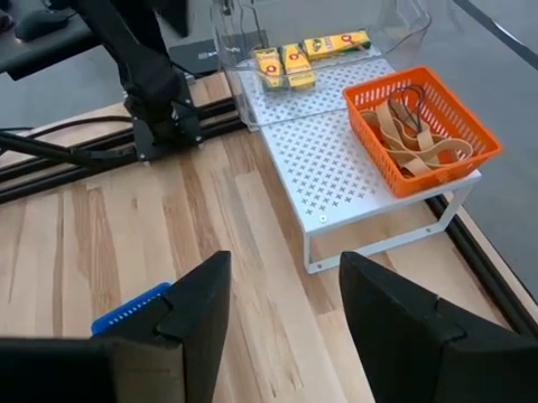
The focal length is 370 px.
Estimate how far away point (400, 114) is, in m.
0.464
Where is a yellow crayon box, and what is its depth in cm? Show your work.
Location: (324, 46)
Edge pixels: (305, 50), (369, 39)
Apparent size = sqrt((369 - 305)^2 + (50 - 39)^2) = 65 px
Real size: about 10.3 cm
Distance = focal length * real size / apparent size = 370 * 10.3 / 65 = 58.6 cm
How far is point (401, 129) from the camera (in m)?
0.452
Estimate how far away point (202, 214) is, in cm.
60.9
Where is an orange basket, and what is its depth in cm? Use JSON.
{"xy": [451, 121], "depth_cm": 42.7}
